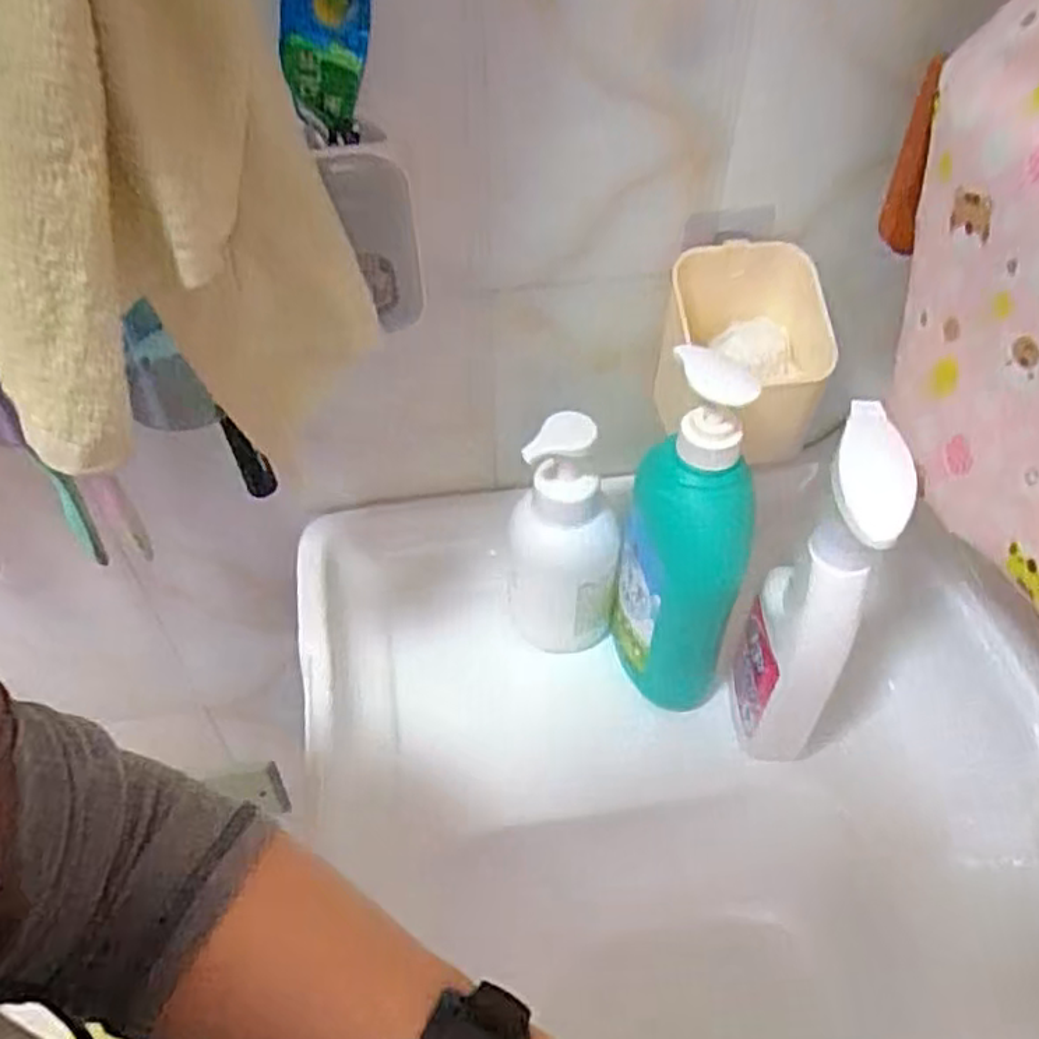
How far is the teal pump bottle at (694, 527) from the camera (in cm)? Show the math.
Edges: (727, 357), (648, 702)
Actual size ≈ 22.5 cm
Apparent size = √((727 − 648)² + (702 − 357)²) = 354 px
Focal length ≈ 860 px
Distance from the camera = focal length × actual size ÷ apparent size = 860 × 22.5 ÷ 354 = 54.7 cm
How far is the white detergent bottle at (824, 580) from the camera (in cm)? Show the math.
Edges: (892, 423), (746, 753)
Actual size ≈ 21.8 cm
Apparent size = √((892 − 746)² + (753 − 423)²) = 361 px
Distance from the camera = focal length × actual size ÷ apparent size = 860 × 21.8 ÷ 361 = 51.9 cm
